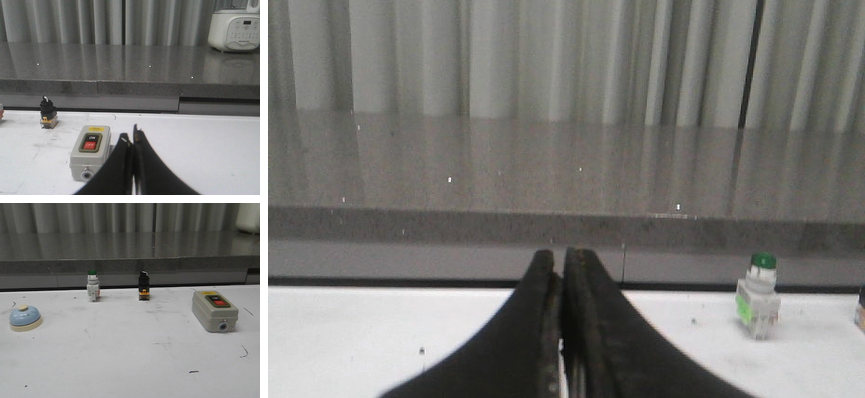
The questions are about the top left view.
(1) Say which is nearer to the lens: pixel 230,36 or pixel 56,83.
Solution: pixel 56,83
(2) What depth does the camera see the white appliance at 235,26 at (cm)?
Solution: 79.8
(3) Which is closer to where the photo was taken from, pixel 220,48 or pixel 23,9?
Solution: pixel 220,48
